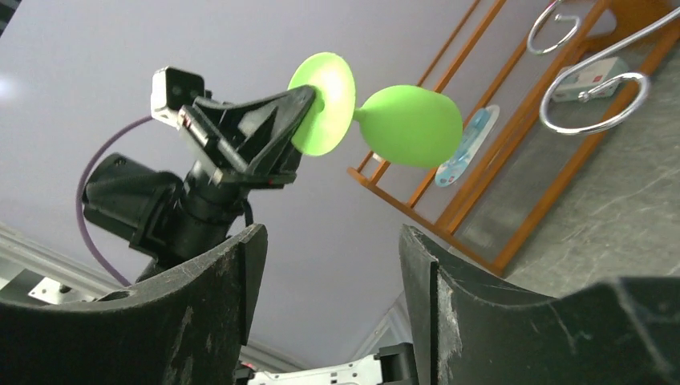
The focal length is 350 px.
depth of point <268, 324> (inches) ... 29.8
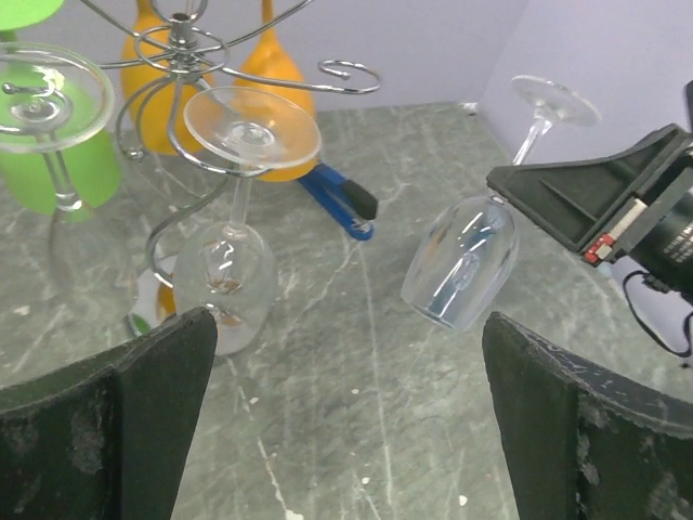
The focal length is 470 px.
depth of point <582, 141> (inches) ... 31.0
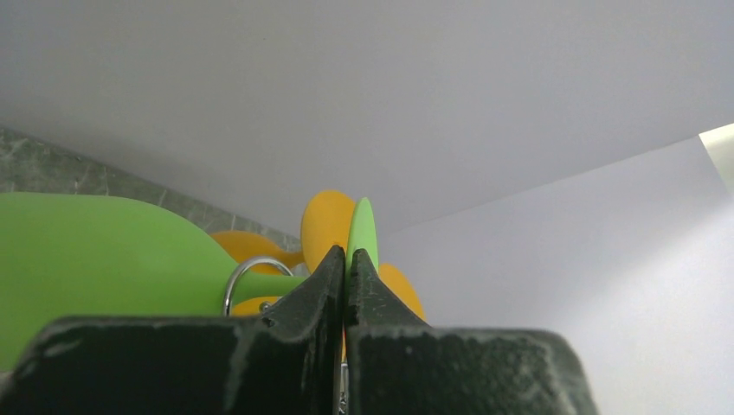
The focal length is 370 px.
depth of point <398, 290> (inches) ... 12.6
